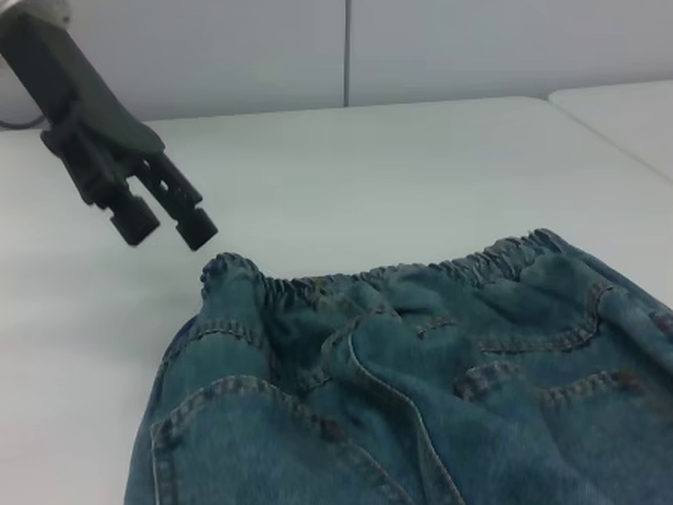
is the surface at (x=511, y=481) closer than 0.2 meters to the camera Nope
Camera distance of the surface at (x=472, y=420)? 0.393 meters
The surface at (x=588, y=371) closer than 0.2 meters to the lens? Nope
Distance from the surface at (x=472, y=420) to the surface at (x=287, y=21)? 0.485 meters
closer to camera: the surface at (x=77, y=229) or the surface at (x=344, y=278)? The surface at (x=344, y=278)
How far into the scene is the surface at (x=448, y=414), counting from the camera? 0.397 meters
